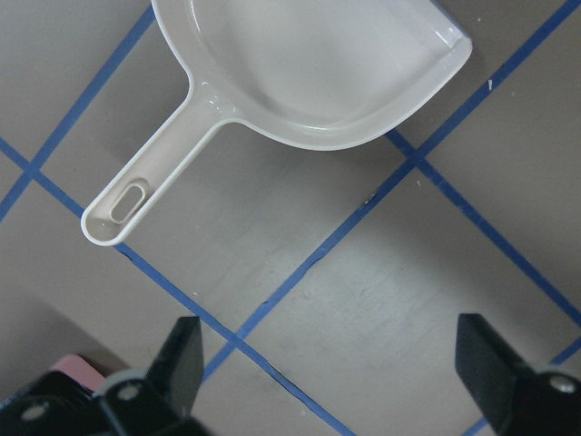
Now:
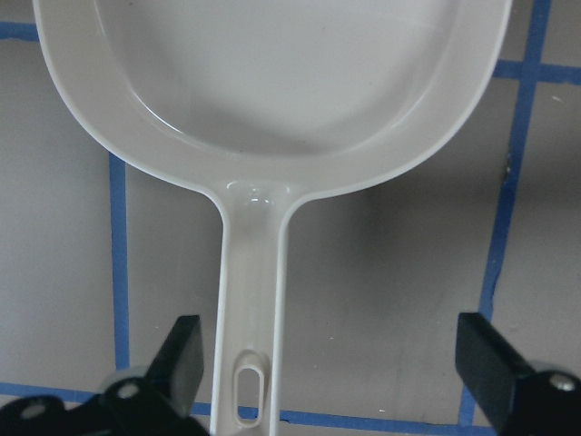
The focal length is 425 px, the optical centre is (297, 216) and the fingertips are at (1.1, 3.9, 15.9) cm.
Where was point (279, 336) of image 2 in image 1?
[170, 184]
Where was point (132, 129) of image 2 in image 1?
[174, 7]
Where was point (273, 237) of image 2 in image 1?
[206, 128]
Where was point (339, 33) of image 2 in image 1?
[332, 54]
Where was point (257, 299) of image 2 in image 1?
[173, 154]
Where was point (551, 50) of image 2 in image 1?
[434, 155]
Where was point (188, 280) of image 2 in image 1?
[134, 124]
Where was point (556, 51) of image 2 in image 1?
[436, 157]
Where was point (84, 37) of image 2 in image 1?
out of view
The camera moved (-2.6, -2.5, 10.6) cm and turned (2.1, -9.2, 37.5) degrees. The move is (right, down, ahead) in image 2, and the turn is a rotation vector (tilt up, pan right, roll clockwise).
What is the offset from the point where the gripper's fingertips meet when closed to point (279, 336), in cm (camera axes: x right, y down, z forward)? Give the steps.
Same point in image 1: (170, 184)
Lens distortion: small
With the camera's turn undone = (170, 184) rotated by (-2.1, 9.2, -37.5) degrees = (248, 259)
Parallax in y = 259 − 336 = -77 px
Pixels from centre = 259 − 216 = 43 px
Depth = (focal length × move down − pixels from centre × move ahead) ÷ parallax = (425 × (-2.5) − 43 × 10.6) ÷ (-77) = (-1062.5 − 455.8) ÷ (-77) = -1518.3 ÷ (-77) = 19.7 cm
Right of the camera = (x − centre x) × depth ÷ focal length = (279 − 297) × 19.7 ÷ 425 = -0.8 cm
Down from the camera = (y − centre y) × depth ÷ focal length = (336 − 216) × 19.7 ÷ 425 = 5.6 cm
Offset = (right, down, depth) − fingertips = (-0.8, 5.6, 19.7) − (1.1, 3.9, 15.9) = (-1.9, 1.7, 3.8) cm
Between the fingers? no
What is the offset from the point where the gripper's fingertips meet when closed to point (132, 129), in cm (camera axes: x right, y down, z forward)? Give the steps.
Same point in image 1: (174, 7)
Lens distortion: small, but the shift is too small to rely on once the turn is undone
Estimated depth ≈ 23.3 cm
Right of the camera = (x − centre x) × depth ÷ focal length = (132 − 297) × 23.3 ÷ 425 = -9.0 cm
Down from the camera = (y − centre y) × depth ÷ focal length = (129 − 216) × 23.3 ÷ 425 = -4.8 cm
Offset = (right, down, depth) − fingertips = (-9.0, -4.8, 23.3) − (1.1, 3.9, 15.9) = (-10.1, -8.7, 7.4) cm
Between the fingers? no
